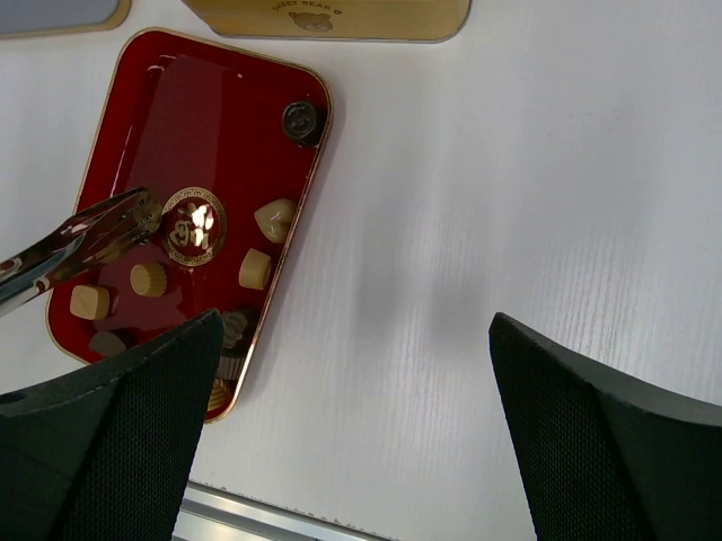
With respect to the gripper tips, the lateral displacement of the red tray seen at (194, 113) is 5 inches to the left.
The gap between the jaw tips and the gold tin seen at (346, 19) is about 8 inches.
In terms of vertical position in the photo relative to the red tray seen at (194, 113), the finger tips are further down.
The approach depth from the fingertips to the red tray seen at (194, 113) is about 8 inches.
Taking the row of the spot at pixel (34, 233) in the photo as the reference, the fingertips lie below it.
